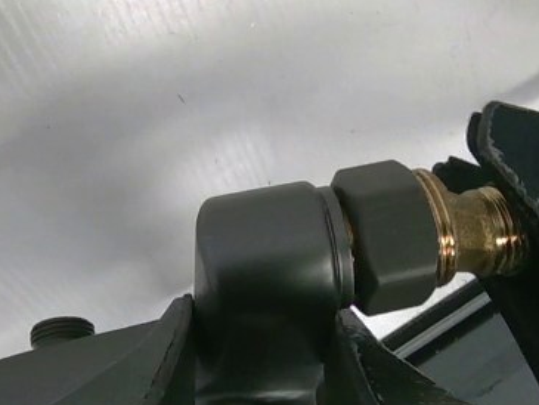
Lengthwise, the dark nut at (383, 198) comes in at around 32 mm.
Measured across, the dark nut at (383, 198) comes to 17 mm.
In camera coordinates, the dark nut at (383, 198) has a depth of 120 mm.
